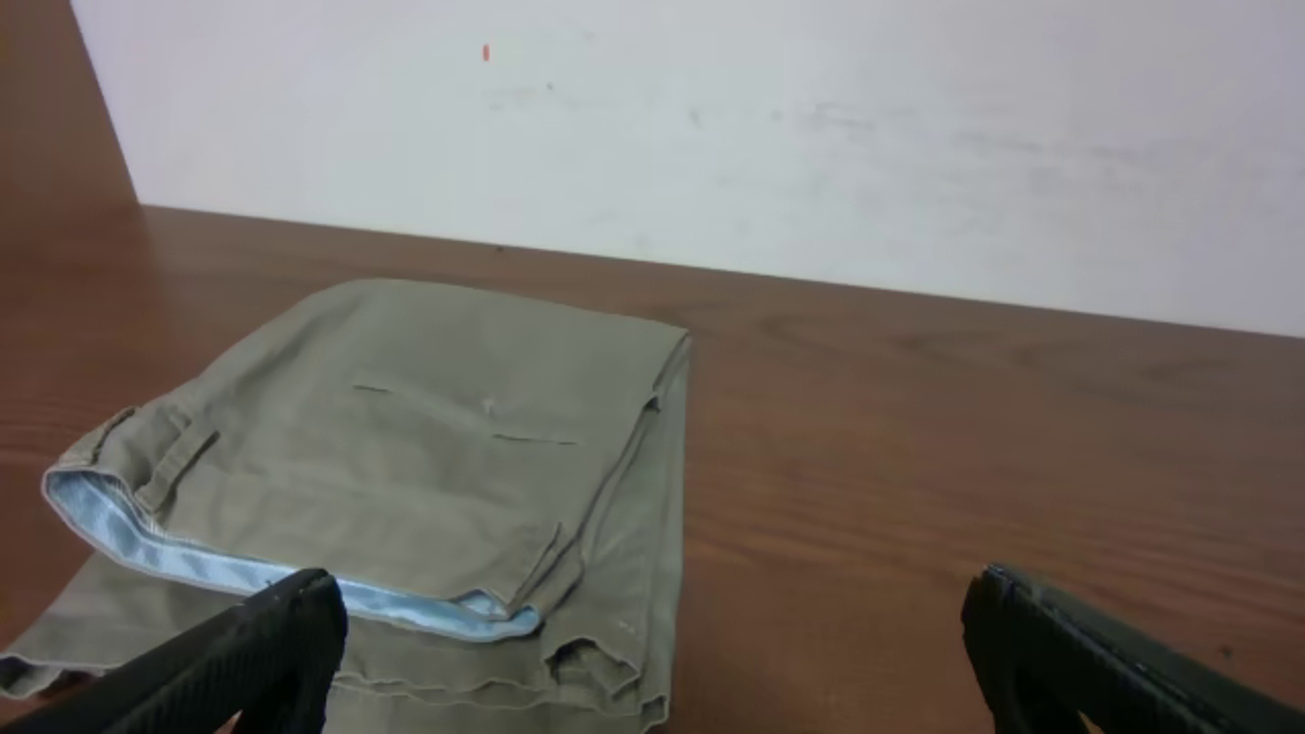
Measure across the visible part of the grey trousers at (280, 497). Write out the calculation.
True size ≈ 26.6 cm
Opposite edges: (47, 475), (682, 536)
Apparent size = sqrt((682 - 47)^2 + (536 - 475)^2) = 638 px
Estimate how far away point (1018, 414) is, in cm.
45.5
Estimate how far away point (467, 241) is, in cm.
62.4
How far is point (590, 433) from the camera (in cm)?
35.1
